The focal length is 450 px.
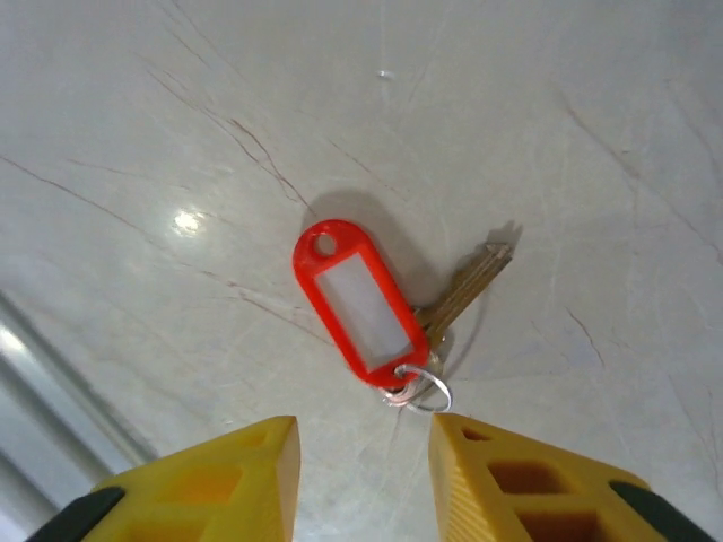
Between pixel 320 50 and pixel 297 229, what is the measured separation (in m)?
0.043

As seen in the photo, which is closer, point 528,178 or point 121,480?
point 121,480

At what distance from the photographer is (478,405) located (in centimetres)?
12.3

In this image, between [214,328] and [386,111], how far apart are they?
0.250 ft

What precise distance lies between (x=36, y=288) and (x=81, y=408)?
41 mm

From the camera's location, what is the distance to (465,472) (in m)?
0.067

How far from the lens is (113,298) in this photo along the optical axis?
0.130 m

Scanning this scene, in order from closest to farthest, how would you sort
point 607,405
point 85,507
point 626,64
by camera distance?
point 85,507 < point 626,64 < point 607,405

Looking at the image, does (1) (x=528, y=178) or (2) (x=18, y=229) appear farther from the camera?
(2) (x=18, y=229)

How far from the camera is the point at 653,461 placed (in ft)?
0.397

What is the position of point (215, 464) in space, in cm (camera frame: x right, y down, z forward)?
(-2.3, 3.1, 7.1)

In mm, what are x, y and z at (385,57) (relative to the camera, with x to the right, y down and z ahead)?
(7, -50, 102)

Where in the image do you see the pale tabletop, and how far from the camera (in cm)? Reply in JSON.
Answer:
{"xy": [589, 136], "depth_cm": 10.1}

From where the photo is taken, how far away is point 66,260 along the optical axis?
128 millimetres

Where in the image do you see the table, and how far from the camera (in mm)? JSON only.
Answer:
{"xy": [566, 136], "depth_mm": 101}

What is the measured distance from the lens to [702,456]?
11.9cm

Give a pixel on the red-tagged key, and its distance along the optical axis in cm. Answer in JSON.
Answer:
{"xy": [353, 304], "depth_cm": 12.0}

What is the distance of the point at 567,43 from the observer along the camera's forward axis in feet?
0.315

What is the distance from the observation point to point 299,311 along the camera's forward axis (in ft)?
0.402

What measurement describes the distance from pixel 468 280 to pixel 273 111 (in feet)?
0.210
